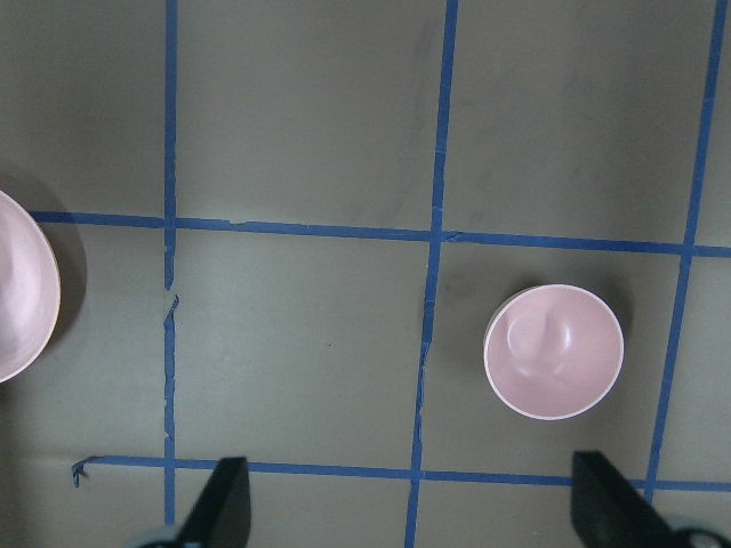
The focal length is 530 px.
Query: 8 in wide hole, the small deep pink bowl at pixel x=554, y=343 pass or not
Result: Yes
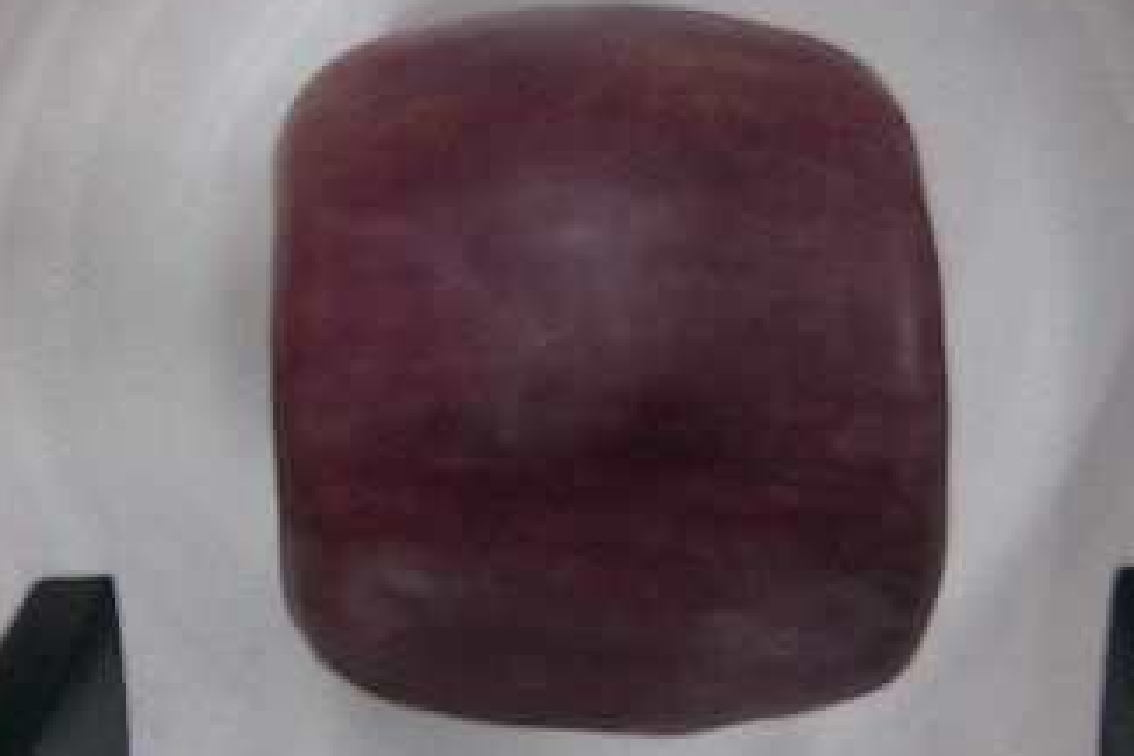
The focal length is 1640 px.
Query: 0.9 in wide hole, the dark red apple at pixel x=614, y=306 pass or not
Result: No
